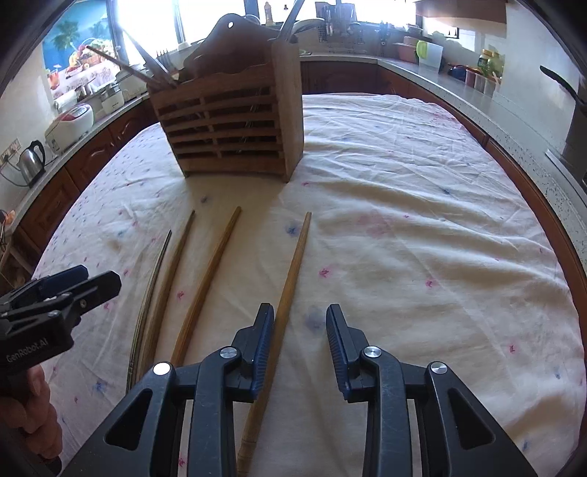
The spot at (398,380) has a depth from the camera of 0.062 metres.
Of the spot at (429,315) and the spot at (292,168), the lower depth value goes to the spot at (429,315).
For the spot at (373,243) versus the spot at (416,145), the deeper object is the spot at (416,145).
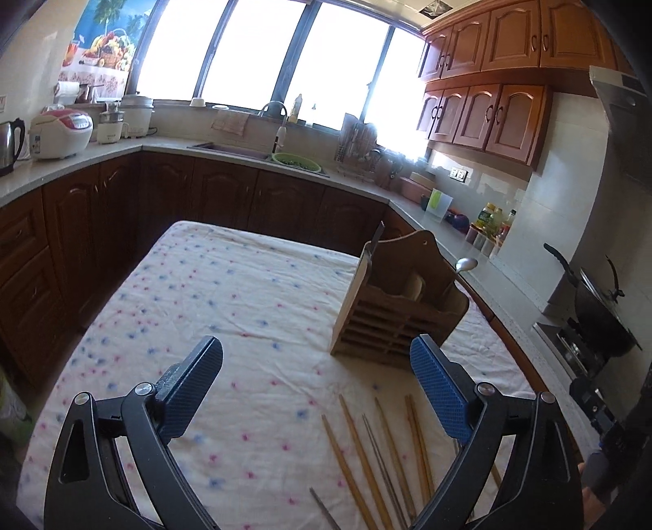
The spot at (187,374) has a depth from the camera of 0.076 metres.
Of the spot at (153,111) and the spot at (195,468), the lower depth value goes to the spot at (195,468).
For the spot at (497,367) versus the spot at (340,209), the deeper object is the spot at (340,209).
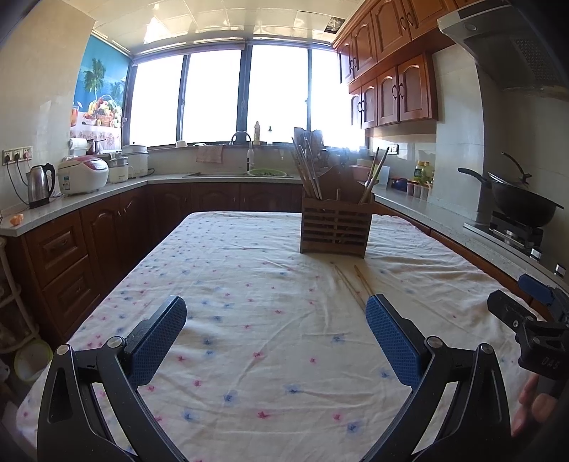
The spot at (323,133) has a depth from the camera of 2.048 metres.
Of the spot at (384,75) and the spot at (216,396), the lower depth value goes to the spot at (216,396).
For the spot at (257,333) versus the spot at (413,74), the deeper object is the spot at (413,74).
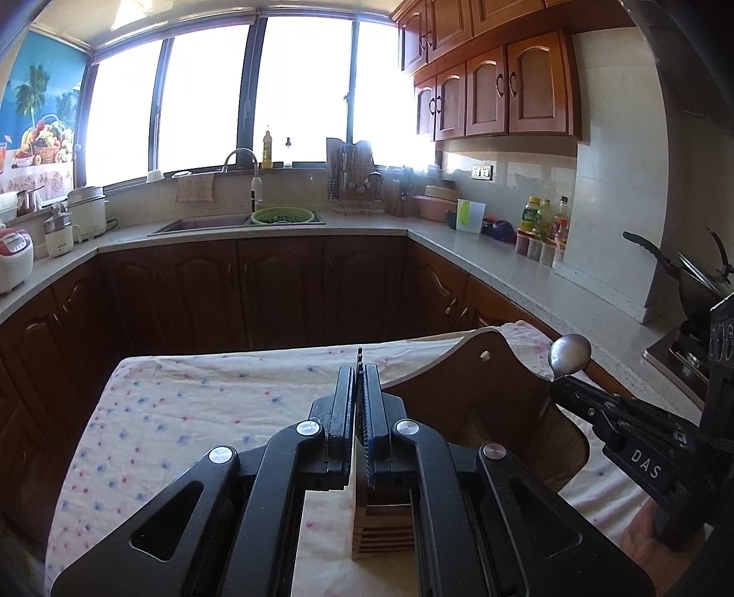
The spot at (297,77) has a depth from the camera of 1.381 metres.
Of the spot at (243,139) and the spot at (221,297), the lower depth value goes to the spot at (221,297).
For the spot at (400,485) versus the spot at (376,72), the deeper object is the spot at (376,72).
